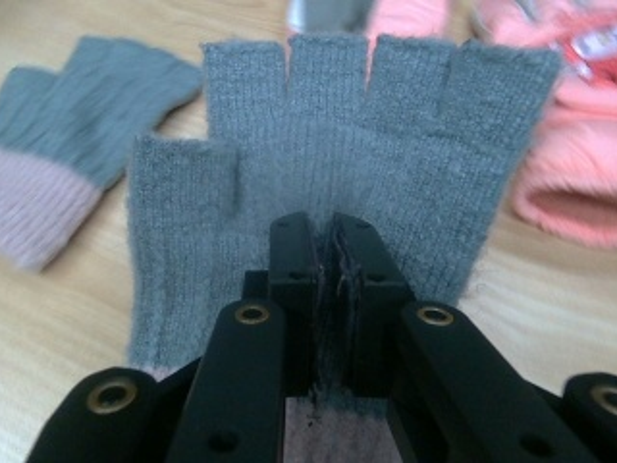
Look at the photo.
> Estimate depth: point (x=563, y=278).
Around 22.0 centimeters
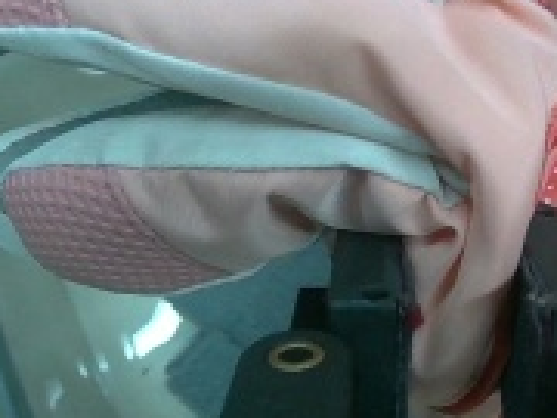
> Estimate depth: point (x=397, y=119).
Around 7.4 centimeters
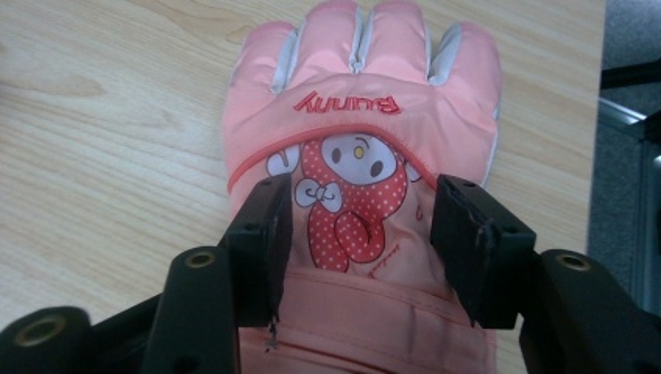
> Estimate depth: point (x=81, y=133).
Around 14.2 centimeters
